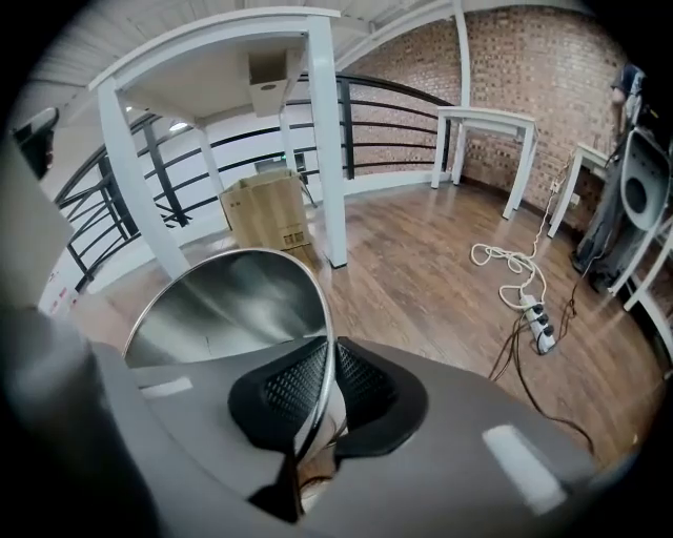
[request] Is it point <396, 243> or the point near <231, 299> that's farther from the camera? Answer in a sentence.
[reply] From the camera's viewpoint, the farther of point <396, 243> and the point near <231, 299> is point <396, 243>.
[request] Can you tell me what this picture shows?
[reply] It is a fisheye view of a gripper grasping a shiny metal container, with white tables, a cardboard box, a black railing and a power strip with cables on the floor around it.
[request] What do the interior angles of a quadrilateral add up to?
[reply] The interior angles of a quadrilateral add up to 360 degrees.
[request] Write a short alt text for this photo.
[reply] A gripper holds a shiny metal container by its rim in a room with a wooden floor and a brick wall.
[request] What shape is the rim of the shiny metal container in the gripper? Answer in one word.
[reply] Round
[request] Is point <425, 182> nearer the camera than point <408, 283>, or is it the reverse? Answer in a sentence.
[reply] Between point <425, 182> and point <408, 283>, the one more in the foreground is point <408, 283>.
